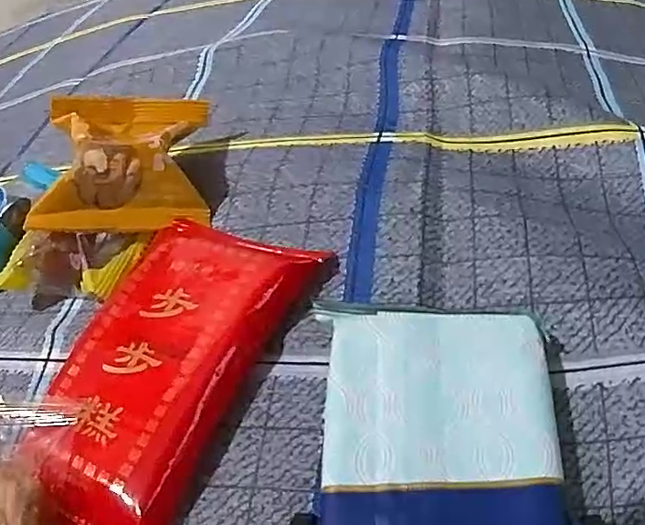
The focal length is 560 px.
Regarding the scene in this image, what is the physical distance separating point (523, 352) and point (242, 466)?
0.248 feet

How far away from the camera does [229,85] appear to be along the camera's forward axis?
28.1 cm

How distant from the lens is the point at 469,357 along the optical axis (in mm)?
127

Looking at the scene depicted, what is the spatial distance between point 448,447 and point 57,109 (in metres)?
0.195

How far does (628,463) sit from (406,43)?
0.236 meters

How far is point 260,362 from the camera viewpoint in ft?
0.512

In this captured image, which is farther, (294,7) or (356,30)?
(294,7)

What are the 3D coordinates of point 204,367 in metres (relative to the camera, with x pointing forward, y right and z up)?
(0.144, -0.031, -0.026)

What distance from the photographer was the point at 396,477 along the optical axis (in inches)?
4.29

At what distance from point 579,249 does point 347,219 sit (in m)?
0.076

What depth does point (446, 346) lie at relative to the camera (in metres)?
0.130

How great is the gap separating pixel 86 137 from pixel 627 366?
0.190 metres

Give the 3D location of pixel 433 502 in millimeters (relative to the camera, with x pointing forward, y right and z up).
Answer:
(103, 21, -48)

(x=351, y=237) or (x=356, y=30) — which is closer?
(x=351, y=237)

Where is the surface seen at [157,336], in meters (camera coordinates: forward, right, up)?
(0.154, -0.047, -0.019)

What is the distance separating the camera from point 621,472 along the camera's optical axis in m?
0.110

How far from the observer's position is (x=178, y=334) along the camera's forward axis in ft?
0.501

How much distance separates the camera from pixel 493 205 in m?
0.184

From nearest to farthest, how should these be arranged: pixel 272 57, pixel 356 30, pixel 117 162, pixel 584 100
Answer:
pixel 117 162
pixel 584 100
pixel 272 57
pixel 356 30

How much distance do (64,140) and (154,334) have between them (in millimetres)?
184

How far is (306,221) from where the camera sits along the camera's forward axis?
0.193 meters

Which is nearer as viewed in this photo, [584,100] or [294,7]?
[584,100]

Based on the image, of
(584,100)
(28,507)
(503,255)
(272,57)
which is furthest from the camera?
(272,57)
